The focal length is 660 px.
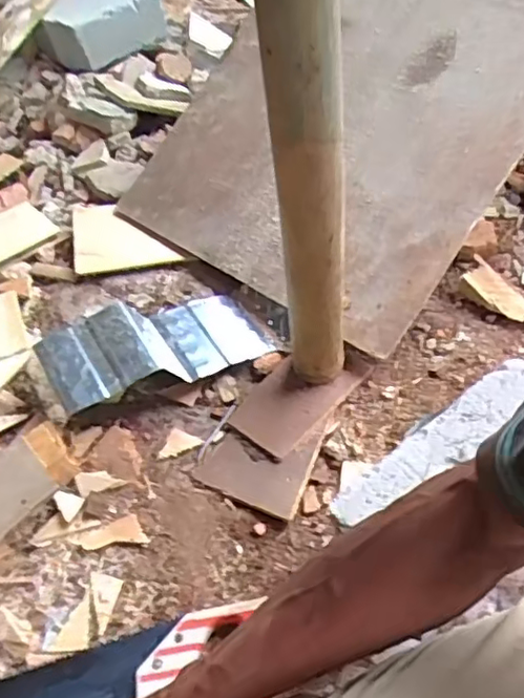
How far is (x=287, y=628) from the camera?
1.378 ft

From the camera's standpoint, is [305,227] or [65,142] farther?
[65,142]

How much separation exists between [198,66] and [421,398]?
2.747 feet

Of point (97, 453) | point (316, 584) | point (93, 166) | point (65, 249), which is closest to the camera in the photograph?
point (316, 584)

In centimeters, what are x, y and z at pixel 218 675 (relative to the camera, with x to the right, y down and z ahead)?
(-2.7, 20.9, 42.8)

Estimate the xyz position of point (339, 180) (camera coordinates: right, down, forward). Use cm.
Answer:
(7.1, -15.5, 60.6)

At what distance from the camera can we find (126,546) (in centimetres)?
74.7

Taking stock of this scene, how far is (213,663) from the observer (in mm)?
430

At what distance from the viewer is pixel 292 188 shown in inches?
24.72

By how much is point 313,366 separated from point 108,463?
0.908 ft

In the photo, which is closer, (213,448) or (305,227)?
(305,227)

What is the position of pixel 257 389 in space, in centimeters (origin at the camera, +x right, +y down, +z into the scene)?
(-0.5, 5.3, 86.0)

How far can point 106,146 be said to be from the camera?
3.804 ft

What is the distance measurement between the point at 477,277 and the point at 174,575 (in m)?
0.631

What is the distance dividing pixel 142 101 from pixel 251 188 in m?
0.373

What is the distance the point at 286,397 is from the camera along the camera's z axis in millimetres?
853

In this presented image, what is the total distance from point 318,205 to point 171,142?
1.640ft

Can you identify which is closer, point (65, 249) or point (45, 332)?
point (45, 332)

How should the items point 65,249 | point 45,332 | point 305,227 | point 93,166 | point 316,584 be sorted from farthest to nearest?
point 93,166 → point 65,249 → point 45,332 → point 305,227 → point 316,584

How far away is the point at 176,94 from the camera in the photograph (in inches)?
49.69

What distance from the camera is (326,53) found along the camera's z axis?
0.513 m

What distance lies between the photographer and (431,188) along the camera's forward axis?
2.956ft

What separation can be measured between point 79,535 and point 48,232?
51.4 cm
